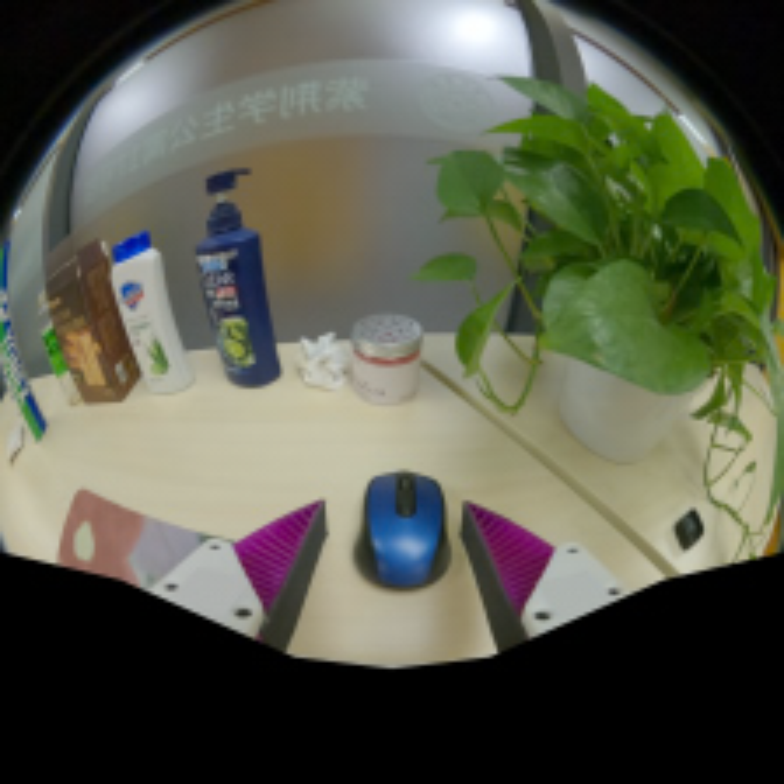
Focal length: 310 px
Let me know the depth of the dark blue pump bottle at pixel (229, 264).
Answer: 23.3 cm
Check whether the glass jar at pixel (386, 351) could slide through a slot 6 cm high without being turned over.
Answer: nope
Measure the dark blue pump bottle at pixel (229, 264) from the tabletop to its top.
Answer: 19.6 cm
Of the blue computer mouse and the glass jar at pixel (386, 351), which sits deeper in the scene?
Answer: the glass jar
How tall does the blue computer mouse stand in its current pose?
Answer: 4.0 cm
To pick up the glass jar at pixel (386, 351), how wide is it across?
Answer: 6.3 cm
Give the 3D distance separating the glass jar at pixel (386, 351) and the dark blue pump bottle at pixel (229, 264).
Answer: 17.0 cm
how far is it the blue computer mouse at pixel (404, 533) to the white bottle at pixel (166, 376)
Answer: 32.5 cm
